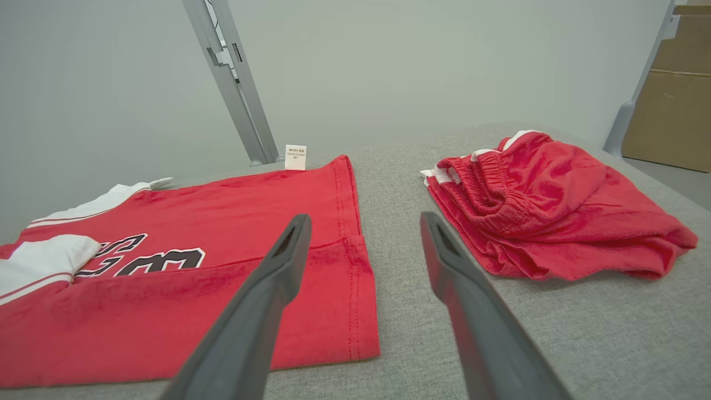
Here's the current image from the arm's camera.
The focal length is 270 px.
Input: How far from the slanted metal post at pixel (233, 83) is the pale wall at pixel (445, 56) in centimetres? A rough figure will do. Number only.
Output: 47
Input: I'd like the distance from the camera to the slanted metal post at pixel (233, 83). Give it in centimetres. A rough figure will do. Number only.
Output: 60
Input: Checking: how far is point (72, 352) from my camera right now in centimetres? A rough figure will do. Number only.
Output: 18
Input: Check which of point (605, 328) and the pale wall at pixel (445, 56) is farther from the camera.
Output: pale wall at pixel (445, 56)
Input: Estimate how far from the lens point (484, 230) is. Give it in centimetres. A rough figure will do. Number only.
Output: 22
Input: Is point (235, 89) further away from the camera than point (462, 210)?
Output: yes
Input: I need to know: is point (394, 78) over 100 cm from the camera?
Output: no
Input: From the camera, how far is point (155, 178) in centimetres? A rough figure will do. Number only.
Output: 71
